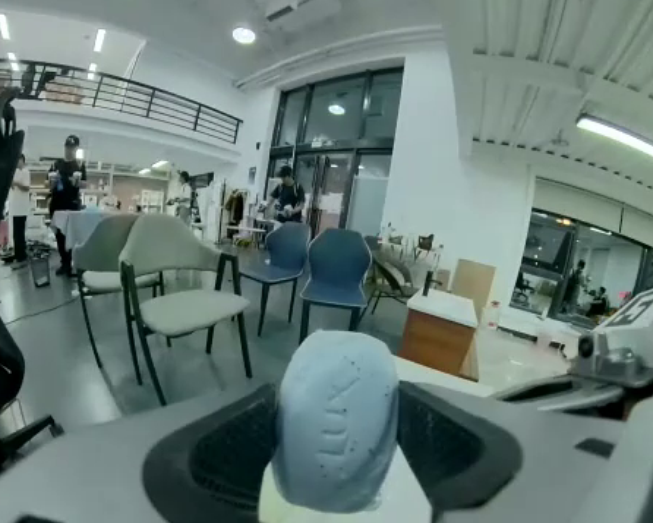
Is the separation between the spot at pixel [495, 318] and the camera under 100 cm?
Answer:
no
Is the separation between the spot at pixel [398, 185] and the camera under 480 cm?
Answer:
yes
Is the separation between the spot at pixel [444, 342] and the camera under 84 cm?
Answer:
no
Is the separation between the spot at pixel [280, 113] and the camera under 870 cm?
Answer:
yes
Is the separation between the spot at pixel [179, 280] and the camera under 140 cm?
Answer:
no
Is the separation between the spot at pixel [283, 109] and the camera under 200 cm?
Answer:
no
